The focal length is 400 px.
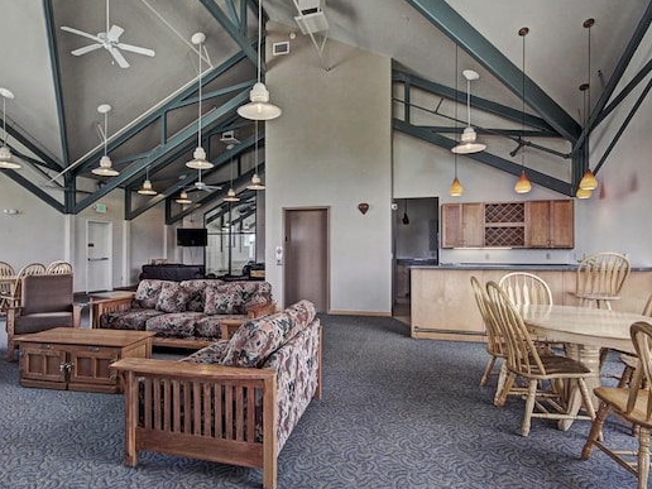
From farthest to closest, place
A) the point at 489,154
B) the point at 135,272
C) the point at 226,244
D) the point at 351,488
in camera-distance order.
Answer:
the point at 226,244
the point at 135,272
the point at 489,154
the point at 351,488

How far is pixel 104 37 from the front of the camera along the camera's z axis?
4.84m

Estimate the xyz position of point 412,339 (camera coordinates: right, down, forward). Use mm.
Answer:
(1165, 1292, 5500)

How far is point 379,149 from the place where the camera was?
24.0 ft

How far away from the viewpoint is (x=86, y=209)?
9.80 m

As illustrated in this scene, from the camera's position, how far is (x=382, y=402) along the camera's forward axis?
3.28m

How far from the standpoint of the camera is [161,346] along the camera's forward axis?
4662 mm

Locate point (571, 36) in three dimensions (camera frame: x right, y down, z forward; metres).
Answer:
(2.91, -2.49, 4.94)

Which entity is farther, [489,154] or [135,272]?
[135,272]

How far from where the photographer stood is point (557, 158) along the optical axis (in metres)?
7.24

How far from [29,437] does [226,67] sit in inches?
291

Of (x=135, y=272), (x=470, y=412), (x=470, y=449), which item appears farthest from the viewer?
(x=135, y=272)

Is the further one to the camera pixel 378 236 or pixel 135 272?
pixel 135 272

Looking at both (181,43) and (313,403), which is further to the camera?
(181,43)

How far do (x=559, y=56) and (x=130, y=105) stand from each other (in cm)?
752

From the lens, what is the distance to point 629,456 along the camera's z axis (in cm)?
256

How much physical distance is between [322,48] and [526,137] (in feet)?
12.8

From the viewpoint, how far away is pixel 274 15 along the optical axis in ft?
24.5

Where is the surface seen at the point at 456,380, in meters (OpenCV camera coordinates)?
(1.23, 1.29, 3.84)

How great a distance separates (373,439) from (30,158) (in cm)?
877

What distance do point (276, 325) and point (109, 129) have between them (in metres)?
7.90

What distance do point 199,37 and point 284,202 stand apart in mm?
3302

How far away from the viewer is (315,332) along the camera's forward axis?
307 centimetres
